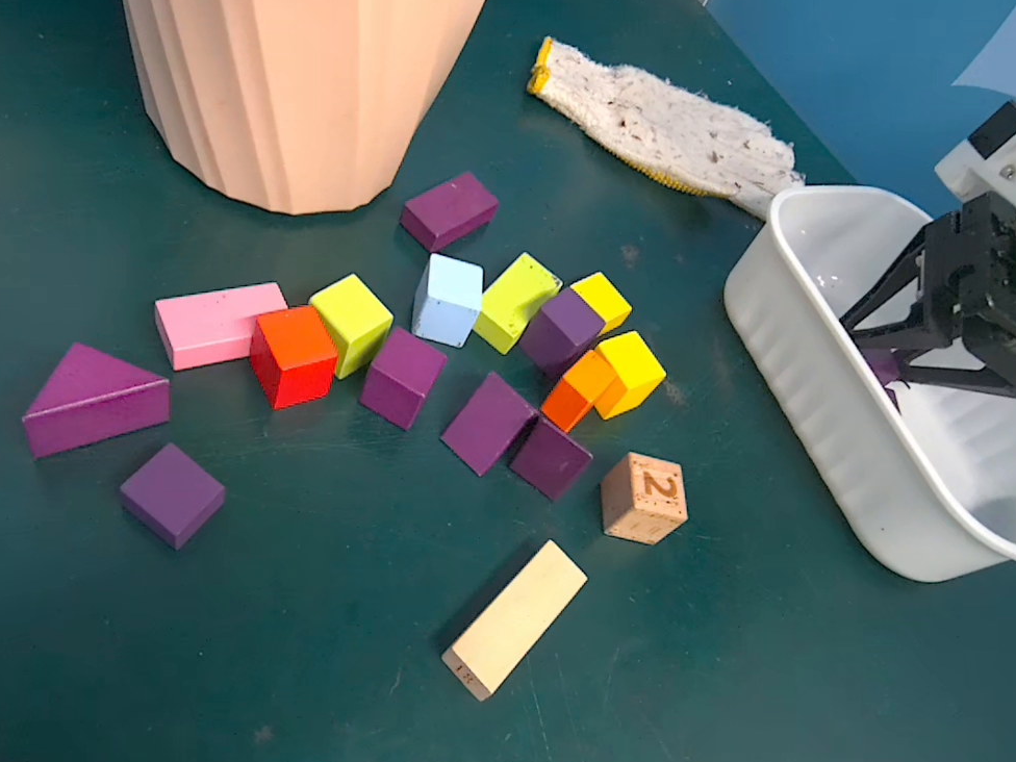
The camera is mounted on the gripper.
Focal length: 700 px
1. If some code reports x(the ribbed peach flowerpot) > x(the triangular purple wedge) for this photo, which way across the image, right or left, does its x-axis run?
Right.
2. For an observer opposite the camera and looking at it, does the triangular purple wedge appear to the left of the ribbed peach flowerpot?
No.
